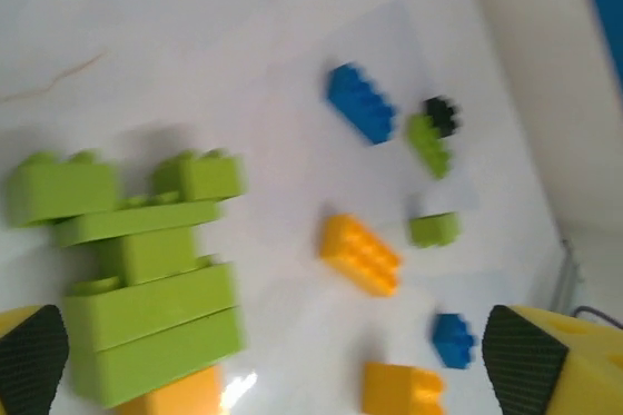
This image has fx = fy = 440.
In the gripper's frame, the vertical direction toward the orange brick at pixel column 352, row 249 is down.
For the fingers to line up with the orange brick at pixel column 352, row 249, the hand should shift 0.051 m to the right.
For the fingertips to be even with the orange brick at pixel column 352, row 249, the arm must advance 0.160 m.
